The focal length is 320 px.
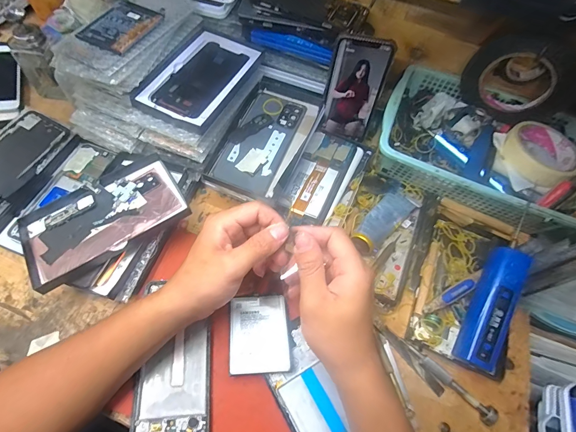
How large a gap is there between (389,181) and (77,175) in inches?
16.96

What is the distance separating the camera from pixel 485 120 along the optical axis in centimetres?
47.9

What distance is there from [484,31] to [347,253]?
36.8cm

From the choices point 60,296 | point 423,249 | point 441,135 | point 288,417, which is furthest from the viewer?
point 441,135

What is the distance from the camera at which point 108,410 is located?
1.002ft

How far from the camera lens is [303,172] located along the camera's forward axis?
436 mm

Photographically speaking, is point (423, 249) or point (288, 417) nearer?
point (288, 417)

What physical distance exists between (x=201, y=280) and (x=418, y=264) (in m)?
0.28

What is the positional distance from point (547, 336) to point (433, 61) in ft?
1.39

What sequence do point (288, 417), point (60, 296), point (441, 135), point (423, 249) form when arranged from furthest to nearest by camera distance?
point (441, 135) → point (423, 249) → point (60, 296) → point (288, 417)

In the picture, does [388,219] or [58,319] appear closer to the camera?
[58,319]

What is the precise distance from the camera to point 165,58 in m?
0.40

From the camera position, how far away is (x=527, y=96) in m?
0.47

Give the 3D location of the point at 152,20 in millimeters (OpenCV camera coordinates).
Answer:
(-159, -229, 369)

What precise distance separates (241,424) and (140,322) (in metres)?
0.15

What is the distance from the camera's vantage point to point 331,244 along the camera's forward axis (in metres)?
0.30

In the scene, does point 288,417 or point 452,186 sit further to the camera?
point 452,186

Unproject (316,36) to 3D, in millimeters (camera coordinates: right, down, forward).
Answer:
(37, -238, 433)

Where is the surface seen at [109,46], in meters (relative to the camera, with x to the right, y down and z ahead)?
(-0.198, -0.187, 0.345)

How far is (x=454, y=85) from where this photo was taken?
497mm

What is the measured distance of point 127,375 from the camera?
0.972 ft

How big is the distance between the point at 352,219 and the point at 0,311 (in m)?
0.42

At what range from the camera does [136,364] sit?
0.955ft
